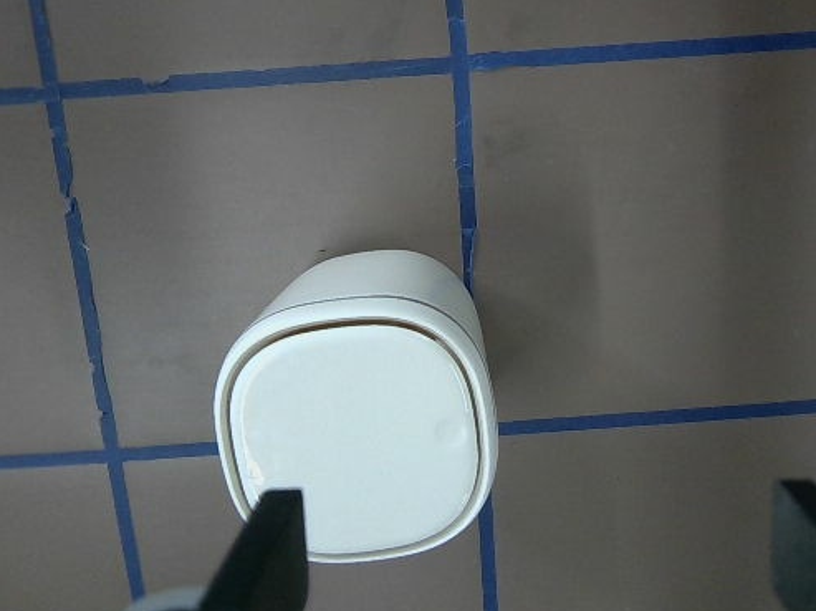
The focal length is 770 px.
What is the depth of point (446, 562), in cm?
52.1
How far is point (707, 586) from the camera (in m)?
0.532
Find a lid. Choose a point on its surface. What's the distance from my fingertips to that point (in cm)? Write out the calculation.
Where the fingertips would meet: at (535, 506), depth ~ 16.0 cm
Lid: at (353, 414), depth ~ 34.8 cm
Forward = object depth - fingertip depth = 34.8 - 16.0 = 18.8 cm
Right of the fingertips ~ -7.0 cm
Down from the fingertips ~ 2.9 cm
Total distance = sqrt(forward**2 + right**2 + down**2) = sqrt(18.8**2 + (-7.0)**2 + 2.9**2) = 20.3 cm
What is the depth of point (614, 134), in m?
0.463
